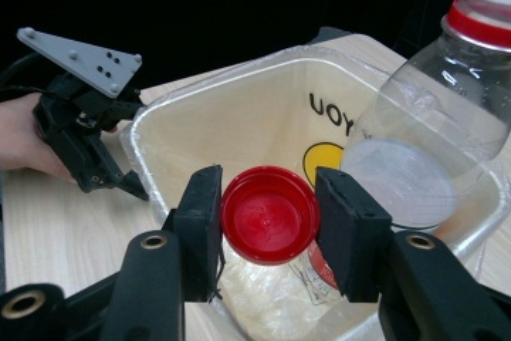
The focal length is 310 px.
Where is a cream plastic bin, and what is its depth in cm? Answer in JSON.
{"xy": [254, 91], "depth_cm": 22.3}
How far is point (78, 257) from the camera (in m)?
0.275
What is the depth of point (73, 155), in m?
0.258
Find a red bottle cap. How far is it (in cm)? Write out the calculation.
Position in the image: (268, 215)
Edges: (270, 166), (270, 264)
Size in pixels = 264 - 166 = 98 px
Physical size: about 2.8 cm
Depth = focal length * physical size / size in pixels = 310 * 2.8 / 98 = 8.9 cm
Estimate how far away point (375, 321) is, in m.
0.111
